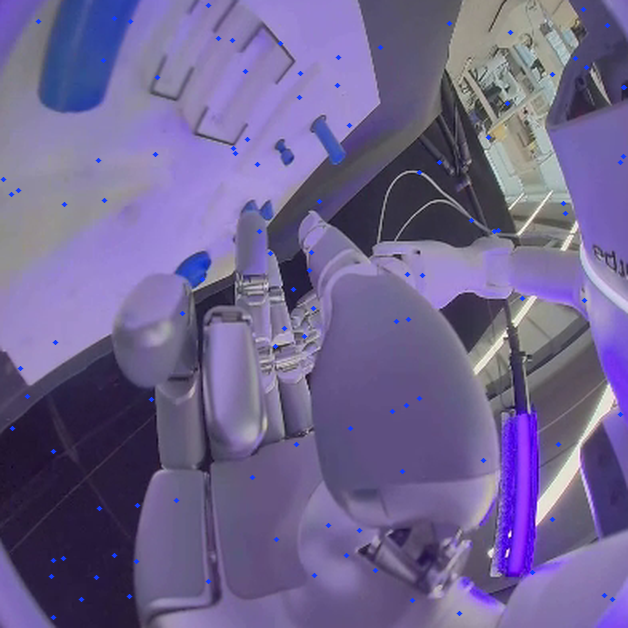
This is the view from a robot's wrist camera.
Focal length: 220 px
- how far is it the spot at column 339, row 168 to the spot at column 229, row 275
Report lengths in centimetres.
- ~29.3 cm
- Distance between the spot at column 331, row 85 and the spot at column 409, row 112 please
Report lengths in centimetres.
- ~28.7 cm
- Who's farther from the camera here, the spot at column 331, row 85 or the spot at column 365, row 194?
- the spot at column 365, row 194
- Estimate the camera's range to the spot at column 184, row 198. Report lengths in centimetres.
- ~16.5 cm
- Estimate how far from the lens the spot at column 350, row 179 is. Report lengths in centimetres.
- ~49.2 cm
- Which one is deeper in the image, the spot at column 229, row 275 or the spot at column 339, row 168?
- the spot at column 229, row 275
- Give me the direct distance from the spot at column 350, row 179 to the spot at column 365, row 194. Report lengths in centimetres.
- ~20.6 cm
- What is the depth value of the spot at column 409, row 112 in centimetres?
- ~33.5 cm
